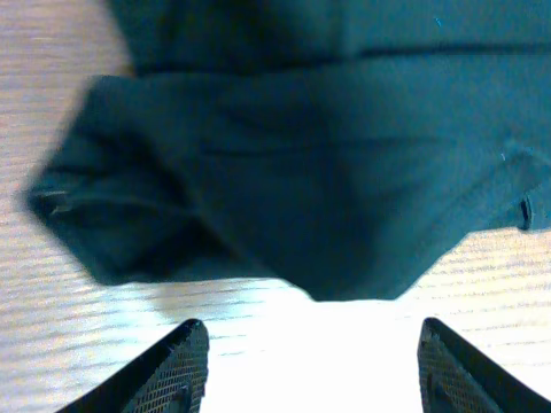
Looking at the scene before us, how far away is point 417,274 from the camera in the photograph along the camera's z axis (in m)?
0.150

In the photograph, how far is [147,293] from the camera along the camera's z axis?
0.479ft

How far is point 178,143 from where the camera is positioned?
0.138 metres

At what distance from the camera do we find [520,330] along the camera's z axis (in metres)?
0.156

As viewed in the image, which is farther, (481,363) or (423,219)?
(423,219)

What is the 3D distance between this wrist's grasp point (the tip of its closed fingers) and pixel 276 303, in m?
0.055

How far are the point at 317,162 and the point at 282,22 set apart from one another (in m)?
0.055

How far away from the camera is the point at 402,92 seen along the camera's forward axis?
146 millimetres

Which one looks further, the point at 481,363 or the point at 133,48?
the point at 133,48

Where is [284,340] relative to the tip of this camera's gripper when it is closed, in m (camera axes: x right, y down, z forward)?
(-0.003, 0.020, 0.055)

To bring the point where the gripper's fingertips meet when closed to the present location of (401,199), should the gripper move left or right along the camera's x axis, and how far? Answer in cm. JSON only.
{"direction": "right", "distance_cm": 4.3}

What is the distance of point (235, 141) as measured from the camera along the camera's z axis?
0.142 metres

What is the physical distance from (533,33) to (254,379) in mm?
188

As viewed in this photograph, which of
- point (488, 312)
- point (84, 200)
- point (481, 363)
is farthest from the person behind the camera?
point (488, 312)

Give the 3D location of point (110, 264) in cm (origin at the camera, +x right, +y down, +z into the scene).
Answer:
(-5.7, 2.0, 13.6)

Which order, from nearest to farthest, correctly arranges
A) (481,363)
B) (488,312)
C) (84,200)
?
(481,363) → (84,200) → (488,312)

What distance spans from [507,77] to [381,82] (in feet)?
0.189

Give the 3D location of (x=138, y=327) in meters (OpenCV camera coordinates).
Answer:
(-0.052, 0.046, 0.146)

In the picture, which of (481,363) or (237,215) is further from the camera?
(237,215)

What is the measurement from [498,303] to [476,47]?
11.1cm

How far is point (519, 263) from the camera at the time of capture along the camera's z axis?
15.5 centimetres

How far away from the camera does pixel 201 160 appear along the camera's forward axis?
0.140 m

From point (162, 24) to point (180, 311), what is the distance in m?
0.109

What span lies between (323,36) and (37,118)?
0.110m

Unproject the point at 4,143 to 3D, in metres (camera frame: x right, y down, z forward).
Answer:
(-0.097, -0.022, 0.141)

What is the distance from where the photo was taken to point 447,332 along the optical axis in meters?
0.079

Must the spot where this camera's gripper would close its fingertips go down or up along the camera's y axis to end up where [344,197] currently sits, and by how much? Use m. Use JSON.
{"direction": "up", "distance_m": 0.037}
